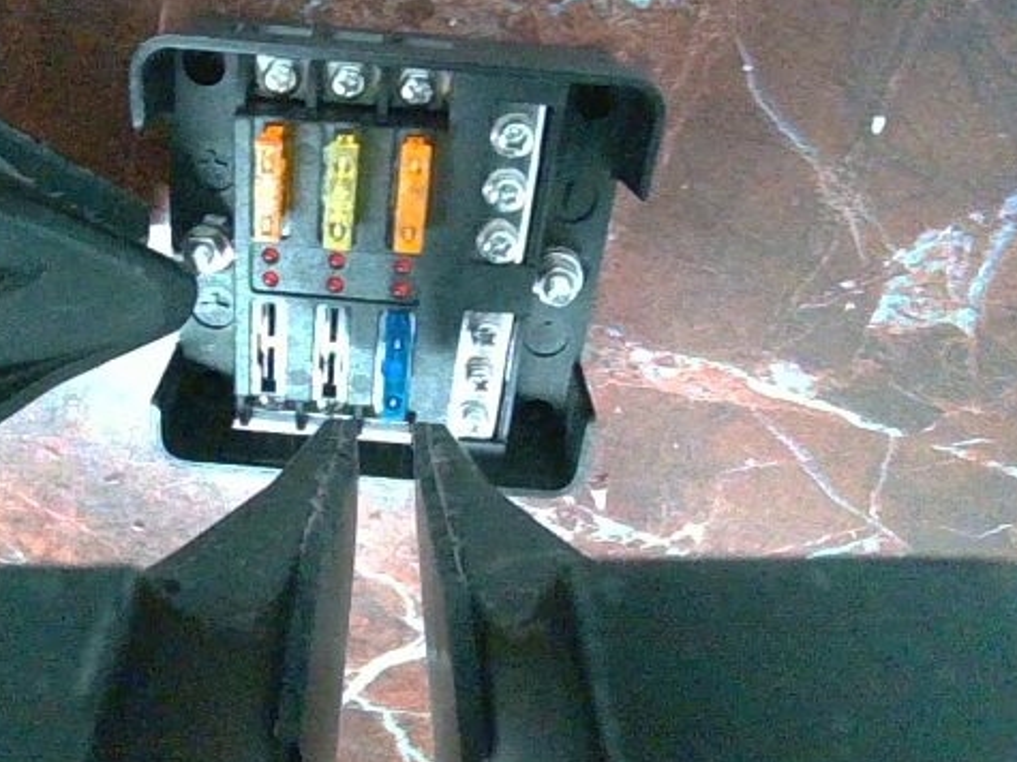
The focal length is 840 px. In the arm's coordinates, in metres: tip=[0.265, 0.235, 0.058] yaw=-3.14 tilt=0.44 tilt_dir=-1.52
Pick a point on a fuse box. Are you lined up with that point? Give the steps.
Fuse box: at (397, 262)
Where the gripper would land: (366, 377)
Offset right in the image ~ 0.006 m
Offset up in the image ~ 0.024 m
Image right, in the arm's axes = (cos(yaw), sin(yaw)) = (cos(-3.14), sin(-3.14)) = (-1.000, -0.002)
Image up, in the arm's axes = (-sin(yaw), cos(yaw)) = (0.002, -1.000)
Move = offset right * image right + offset up * image up = 0.006 * (-1.000, -0.002) + 0.024 * (0.002, -1.000) = (-0.006, -0.024) m
New position = tip + move = (0.265, 0.235) + (-0.006, -0.024) = (0.259, 0.211) m
Distance to move = sqrt((-0.006)**2 + (-0.024)**2) = 0.025 m
Lined up (within 0.02 m)? 0.025 >= 0.02, so no
